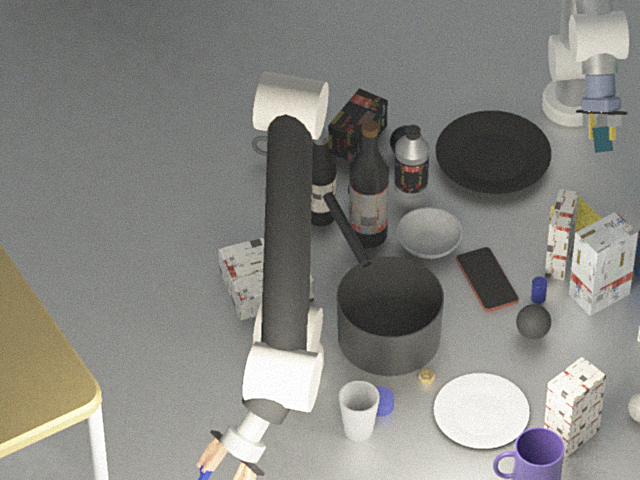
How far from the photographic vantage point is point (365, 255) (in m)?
4.891

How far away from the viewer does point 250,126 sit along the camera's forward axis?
17.327 ft

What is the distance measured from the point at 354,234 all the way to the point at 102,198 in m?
0.553

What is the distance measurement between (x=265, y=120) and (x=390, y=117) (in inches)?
37.09

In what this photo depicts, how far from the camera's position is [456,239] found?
5.047 meters

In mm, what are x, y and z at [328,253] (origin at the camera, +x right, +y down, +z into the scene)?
(17, 26, 5050)

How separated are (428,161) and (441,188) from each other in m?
0.088

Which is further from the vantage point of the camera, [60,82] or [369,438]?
[60,82]

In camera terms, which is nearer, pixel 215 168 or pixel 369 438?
pixel 369 438

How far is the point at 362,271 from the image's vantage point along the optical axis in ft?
16.059

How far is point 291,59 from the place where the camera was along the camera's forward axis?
5.412 meters

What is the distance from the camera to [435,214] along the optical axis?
5084 mm

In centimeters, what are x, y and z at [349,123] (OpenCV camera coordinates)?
(5.9, -23.2, 517.8)

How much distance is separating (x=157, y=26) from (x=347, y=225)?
802 mm

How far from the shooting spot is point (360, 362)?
4.840 m

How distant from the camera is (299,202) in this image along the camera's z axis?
4.321 meters

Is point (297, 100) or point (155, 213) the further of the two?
point (155, 213)
